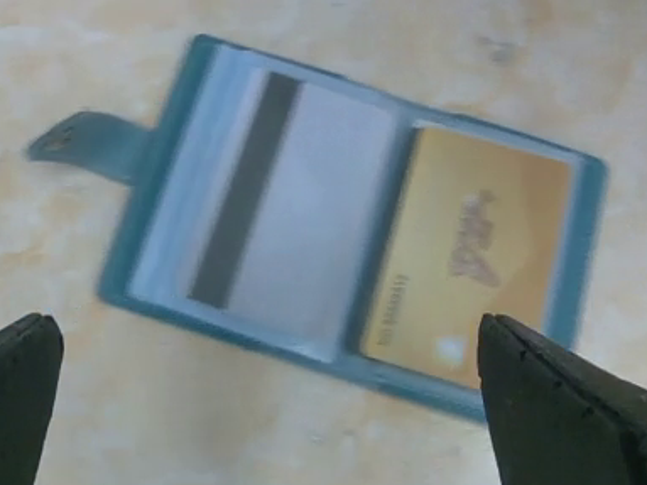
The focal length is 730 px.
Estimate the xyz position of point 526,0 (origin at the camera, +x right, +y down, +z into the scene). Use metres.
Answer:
(0.078, -0.094, 0.291)

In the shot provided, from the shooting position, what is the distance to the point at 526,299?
9.91 inches

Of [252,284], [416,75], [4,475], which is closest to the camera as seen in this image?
[4,475]

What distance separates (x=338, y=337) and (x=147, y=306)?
2.47 inches

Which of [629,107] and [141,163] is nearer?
[141,163]

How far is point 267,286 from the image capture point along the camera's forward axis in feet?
0.782

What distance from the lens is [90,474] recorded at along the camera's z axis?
22.6 cm

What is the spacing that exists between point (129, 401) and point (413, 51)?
16.3 cm

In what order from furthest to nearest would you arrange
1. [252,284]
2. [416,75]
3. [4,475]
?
[416,75], [252,284], [4,475]

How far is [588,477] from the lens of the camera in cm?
10.1

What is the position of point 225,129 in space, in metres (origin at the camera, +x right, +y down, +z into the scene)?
(-0.034, -0.039, 0.251)

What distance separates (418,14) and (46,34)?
140 mm

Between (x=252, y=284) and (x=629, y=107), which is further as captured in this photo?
(x=629, y=107)

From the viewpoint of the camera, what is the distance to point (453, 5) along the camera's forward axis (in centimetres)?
28.6

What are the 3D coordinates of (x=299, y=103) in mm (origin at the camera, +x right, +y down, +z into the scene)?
(-9, -49, 257)

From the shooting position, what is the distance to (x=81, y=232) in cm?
24.4

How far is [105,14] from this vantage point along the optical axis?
264 millimetres

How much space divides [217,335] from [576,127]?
0.509 ft

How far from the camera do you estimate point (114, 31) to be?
0.263 metres

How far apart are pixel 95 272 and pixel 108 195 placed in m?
0.028

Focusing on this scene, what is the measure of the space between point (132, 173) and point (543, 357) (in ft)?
0.558

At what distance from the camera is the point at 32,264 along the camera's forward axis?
239 mm

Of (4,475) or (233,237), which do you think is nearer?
(4,475)
